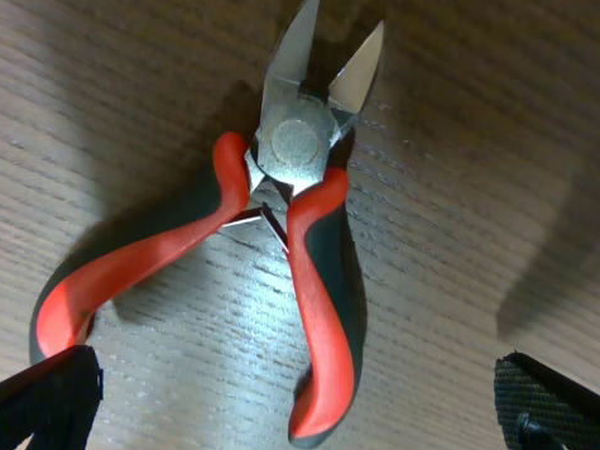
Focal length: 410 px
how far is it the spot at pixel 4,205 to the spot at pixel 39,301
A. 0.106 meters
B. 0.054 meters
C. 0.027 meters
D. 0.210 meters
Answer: C.
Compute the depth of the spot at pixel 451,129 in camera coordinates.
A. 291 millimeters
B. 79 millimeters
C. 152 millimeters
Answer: B.
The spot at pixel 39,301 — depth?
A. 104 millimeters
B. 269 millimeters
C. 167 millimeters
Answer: A.
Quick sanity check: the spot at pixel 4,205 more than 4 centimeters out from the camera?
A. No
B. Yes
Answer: B.
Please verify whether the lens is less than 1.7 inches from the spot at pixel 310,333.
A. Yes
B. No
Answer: B.
